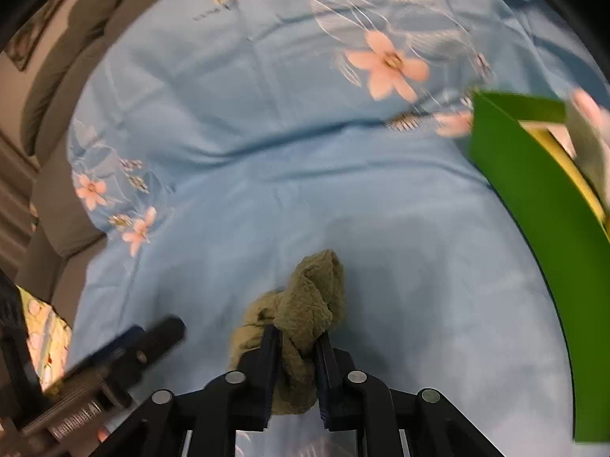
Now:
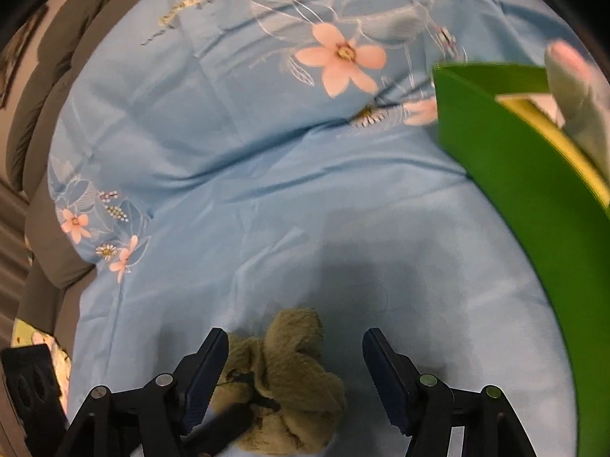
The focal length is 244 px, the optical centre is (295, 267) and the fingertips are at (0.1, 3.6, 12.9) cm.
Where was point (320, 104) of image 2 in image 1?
[362, 104]
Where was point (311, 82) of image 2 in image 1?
[358, 83]
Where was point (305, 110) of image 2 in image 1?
[347, 107]
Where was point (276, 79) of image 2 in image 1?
[326, 75]
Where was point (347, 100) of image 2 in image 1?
[387, 105]
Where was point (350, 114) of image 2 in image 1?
[387, 117]
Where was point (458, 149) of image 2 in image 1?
[484, 162]
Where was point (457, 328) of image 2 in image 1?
[470, 309]
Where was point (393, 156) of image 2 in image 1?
[428, 159]
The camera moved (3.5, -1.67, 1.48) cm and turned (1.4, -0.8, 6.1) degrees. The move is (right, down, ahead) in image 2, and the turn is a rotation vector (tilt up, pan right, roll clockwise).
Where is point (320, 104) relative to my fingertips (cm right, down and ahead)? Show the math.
Match in image 1: (362, 104)
Lens distortion: too large to triangulate
Estimated depth ≈ 22.6 cm
Right of the camera ≈ 2.8 cm
Down from the camera ≈ -18.1 cm
Offset = (right, down, depth) − fingertips = (2.8, -18.1, 22.6) − (0.1, 3.6, 12.9) = (2.7, -21.7, 9.7) cm
If I closed now, would that point be between the fingertips? no
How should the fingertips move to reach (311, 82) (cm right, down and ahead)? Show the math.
Match in image 1: (358, 83)
Lens distortion: too large to triangulate
Estimated depth ≈ 20.7 cm
Right of the camera ≈ 1.7 cm
Down from the camera ≈ -20.0 cm
Offset = (right, down, depth) − fingertips = (1.7, -20.0, 20.7) − (0.1, 3.6, 12.9) = (1.6, -23.6, 7.8) cm
If I closed now, would that point be between the fingertips? no
